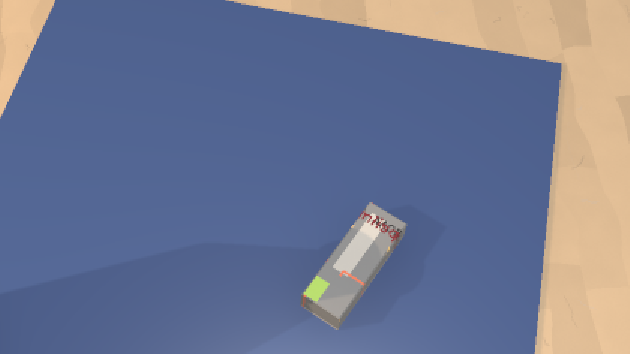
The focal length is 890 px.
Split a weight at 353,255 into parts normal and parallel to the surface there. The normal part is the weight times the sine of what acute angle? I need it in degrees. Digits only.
90
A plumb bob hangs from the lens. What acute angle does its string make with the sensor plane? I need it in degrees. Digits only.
61
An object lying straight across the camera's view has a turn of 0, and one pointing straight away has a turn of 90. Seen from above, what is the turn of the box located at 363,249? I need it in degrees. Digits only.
56
